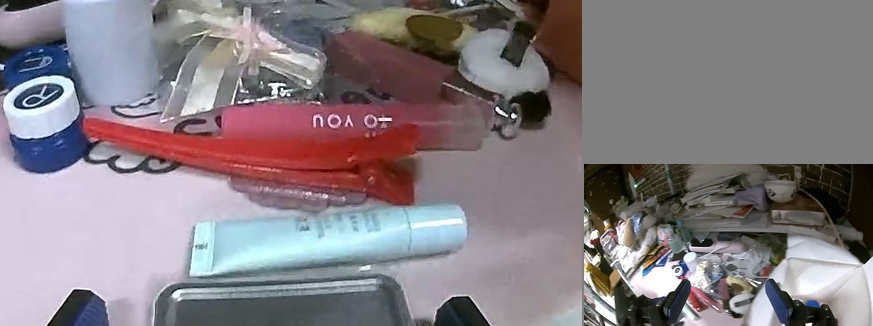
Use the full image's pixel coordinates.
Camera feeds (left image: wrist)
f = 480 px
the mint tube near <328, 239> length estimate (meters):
0.083
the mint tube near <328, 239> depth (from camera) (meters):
0.133
